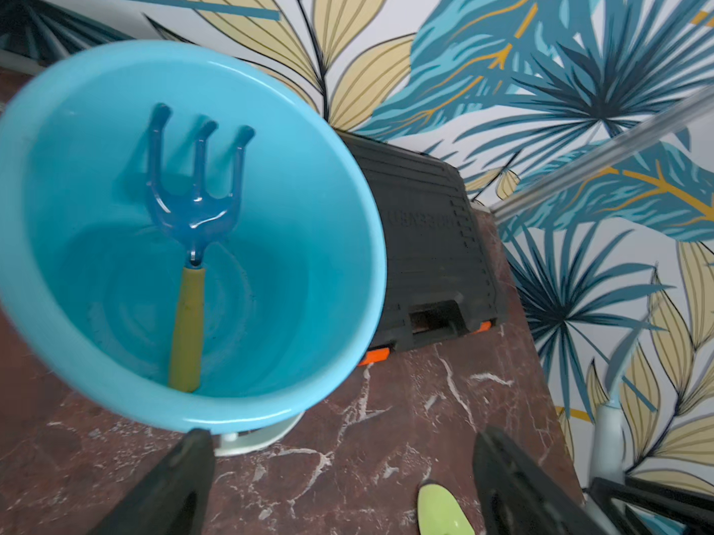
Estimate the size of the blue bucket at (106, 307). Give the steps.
True size ≈ 21.0 cm
Opposite edges: (50, 367), (309, 108)
Size in pixels = √((309 − 50)² + (367 − 108)²) = 366 px
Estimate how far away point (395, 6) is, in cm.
36.8
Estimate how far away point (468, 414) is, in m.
0.515
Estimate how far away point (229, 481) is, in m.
0.302
